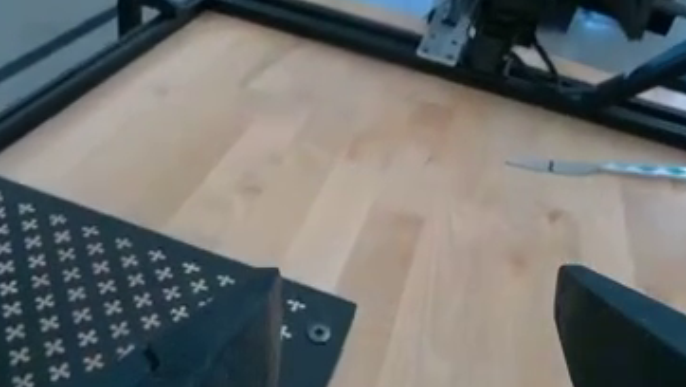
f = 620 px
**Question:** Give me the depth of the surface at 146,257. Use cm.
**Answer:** Close to 26.4 centimeters.

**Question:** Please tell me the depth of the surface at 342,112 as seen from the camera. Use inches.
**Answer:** About 25.8 inches.

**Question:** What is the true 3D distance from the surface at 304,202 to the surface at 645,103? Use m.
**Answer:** Somewhere around 0.499 meters.

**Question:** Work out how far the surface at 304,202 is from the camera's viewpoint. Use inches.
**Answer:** The depth is 20.8 inches.

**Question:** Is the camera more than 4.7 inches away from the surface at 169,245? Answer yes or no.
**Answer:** yes

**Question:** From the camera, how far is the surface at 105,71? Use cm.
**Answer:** Somewhere near 62.4 centimeters.

